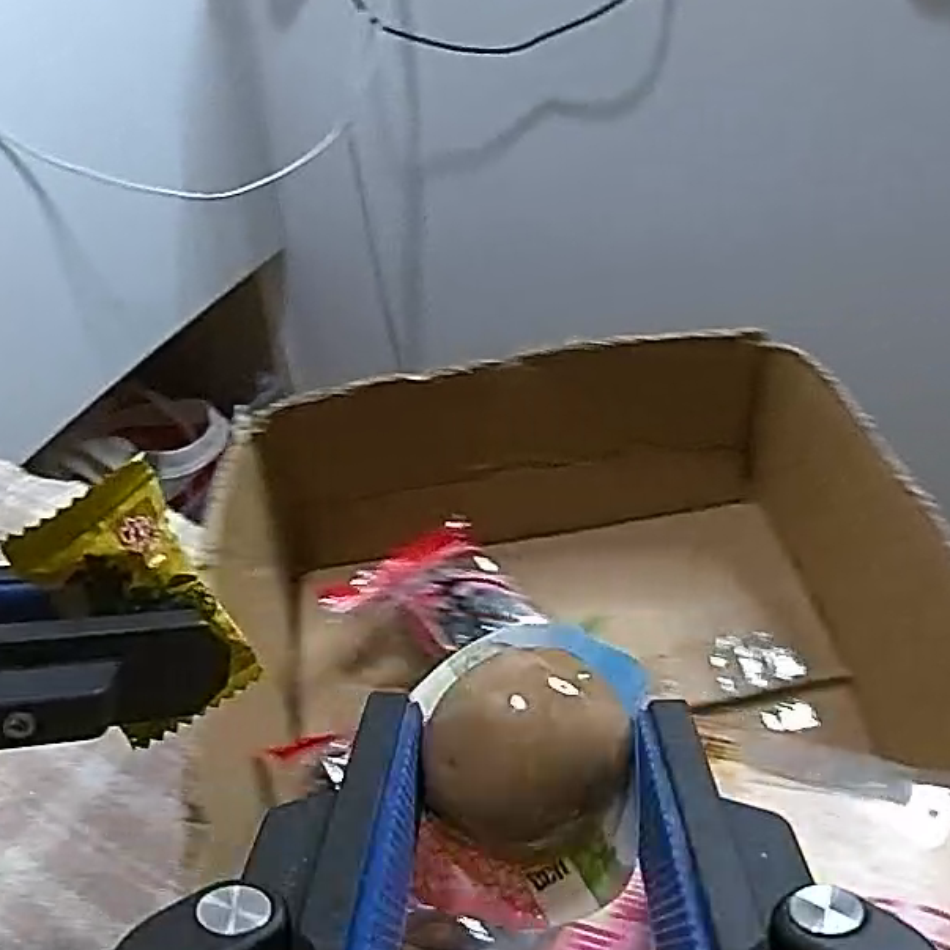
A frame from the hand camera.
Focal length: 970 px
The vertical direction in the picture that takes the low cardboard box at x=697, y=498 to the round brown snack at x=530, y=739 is down.
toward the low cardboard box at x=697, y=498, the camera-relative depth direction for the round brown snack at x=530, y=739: farther
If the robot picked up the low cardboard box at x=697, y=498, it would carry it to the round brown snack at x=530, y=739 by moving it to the left in the frame.
